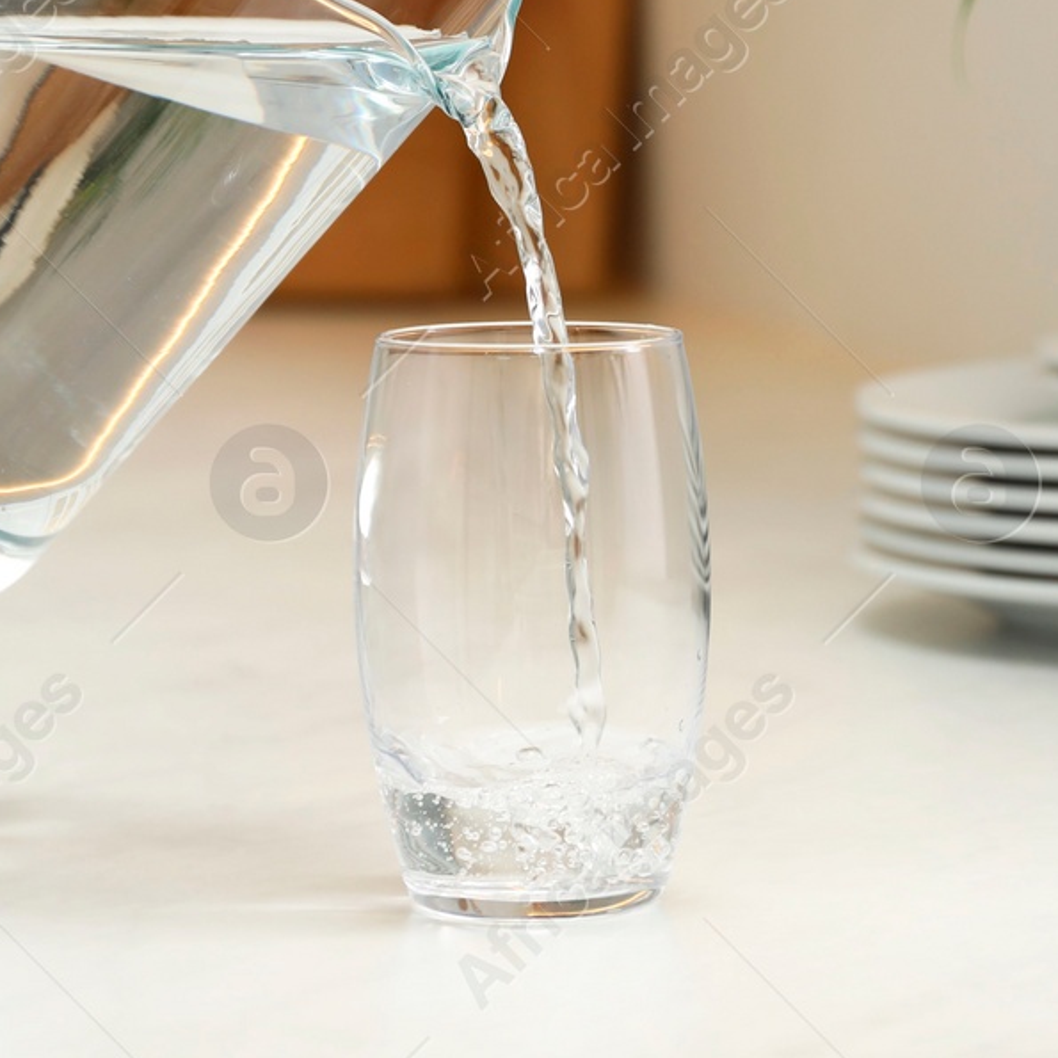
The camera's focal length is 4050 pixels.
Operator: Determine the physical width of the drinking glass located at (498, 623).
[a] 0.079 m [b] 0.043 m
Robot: [a]
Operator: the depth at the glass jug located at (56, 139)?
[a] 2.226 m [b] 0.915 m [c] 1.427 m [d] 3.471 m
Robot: [b]
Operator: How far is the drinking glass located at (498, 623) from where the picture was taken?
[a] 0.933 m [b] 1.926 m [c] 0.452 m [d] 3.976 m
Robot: [a]
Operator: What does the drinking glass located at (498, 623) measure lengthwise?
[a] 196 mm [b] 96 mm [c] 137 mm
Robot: [c]
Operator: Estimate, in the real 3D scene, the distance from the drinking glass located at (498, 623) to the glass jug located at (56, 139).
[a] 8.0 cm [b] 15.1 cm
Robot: [b]
